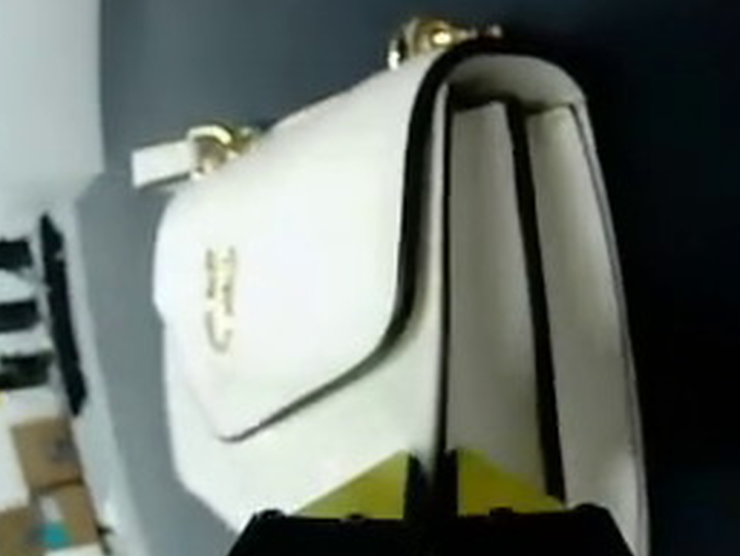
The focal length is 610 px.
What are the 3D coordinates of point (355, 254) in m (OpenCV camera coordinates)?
(-0.003, -0.005, 0.128)

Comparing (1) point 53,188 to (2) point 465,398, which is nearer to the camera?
(2) point 465,398

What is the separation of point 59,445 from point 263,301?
9.482ft

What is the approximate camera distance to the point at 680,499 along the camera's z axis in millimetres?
129

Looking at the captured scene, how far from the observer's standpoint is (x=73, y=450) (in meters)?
2.573

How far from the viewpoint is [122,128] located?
0.546m

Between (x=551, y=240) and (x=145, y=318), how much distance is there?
0.477m

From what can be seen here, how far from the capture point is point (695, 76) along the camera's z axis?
11.2 cm

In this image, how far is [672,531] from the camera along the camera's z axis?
13.1 centimetres

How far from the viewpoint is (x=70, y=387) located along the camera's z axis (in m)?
1.897

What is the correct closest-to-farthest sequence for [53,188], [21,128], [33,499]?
[21,128], [53,188], [33,499]

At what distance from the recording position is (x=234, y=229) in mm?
174

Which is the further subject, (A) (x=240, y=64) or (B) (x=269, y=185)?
(A) (x=240, y=64)

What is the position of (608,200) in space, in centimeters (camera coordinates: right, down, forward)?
(5.6, -1.8, 13.5)

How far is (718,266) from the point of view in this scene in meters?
0.115

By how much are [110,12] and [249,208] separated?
21.48 inches

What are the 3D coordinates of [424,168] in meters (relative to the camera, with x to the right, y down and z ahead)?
(0.011, -0.022, 0.121)

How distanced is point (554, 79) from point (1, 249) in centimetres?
233.5

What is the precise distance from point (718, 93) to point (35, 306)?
2.293 meters

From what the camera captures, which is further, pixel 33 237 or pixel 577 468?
pixel 33 237

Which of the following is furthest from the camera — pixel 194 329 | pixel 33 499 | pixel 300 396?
pixel 33 499

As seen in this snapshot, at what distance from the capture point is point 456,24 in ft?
0.549
